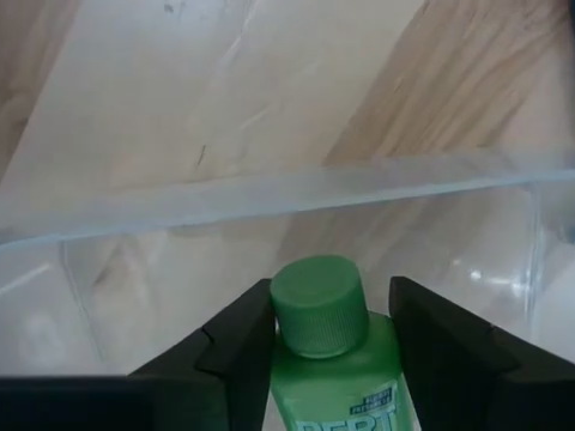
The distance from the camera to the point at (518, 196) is 13.8 centimetres.
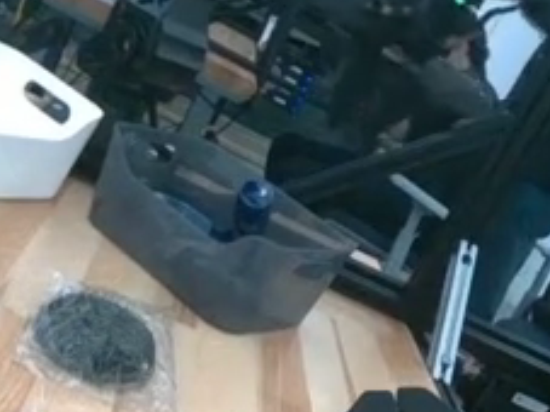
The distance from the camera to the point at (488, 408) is 85.9 centimetres.
